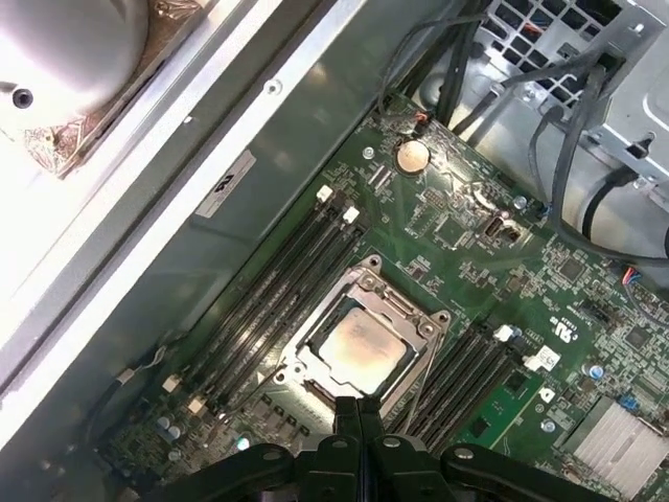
lens-to-pixel <504, 487> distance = 4 in
sensor-to-pale silver-beige cpu near <359, 347> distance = 10 in
the silver cpu cover near <398, 300> depth (from camera) = 10 in
